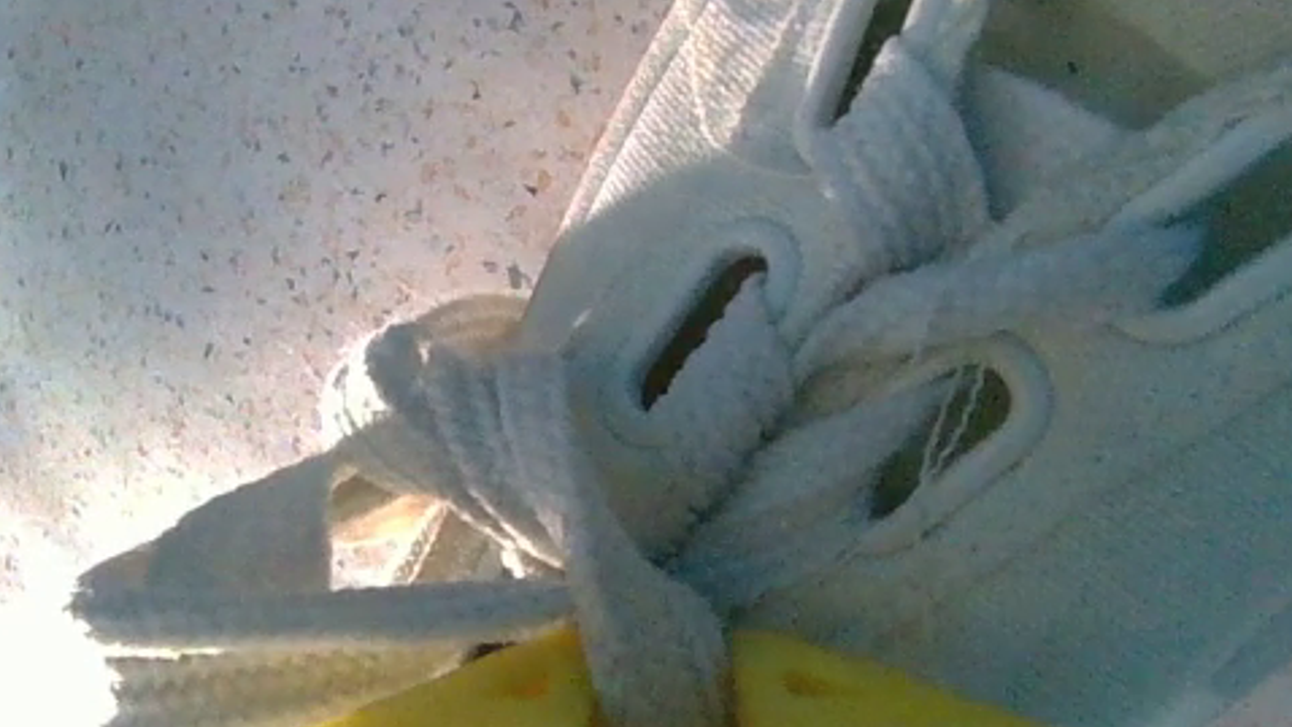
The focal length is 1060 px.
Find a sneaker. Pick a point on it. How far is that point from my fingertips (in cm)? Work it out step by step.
Where the fingertips would meet: at (665, 682), depth ≈ 9.3 cm
Sneaker: at (1009, 331), depth ≈ 8.5 cm
Forward = object depth - fingertip depth = 8.5 - 9.3 = -0.8 cm
Right of the fingertips ≈ 2.7 cm
Down from the fingertips ≈ -3.1 cm
Straight-line distance = √(forward² + right² + down²) = √((-0.8)² + 2.7² + (-3.1)²) = 4.2 cm
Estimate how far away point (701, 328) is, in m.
0.100
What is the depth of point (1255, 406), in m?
0.082
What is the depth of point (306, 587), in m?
0.095
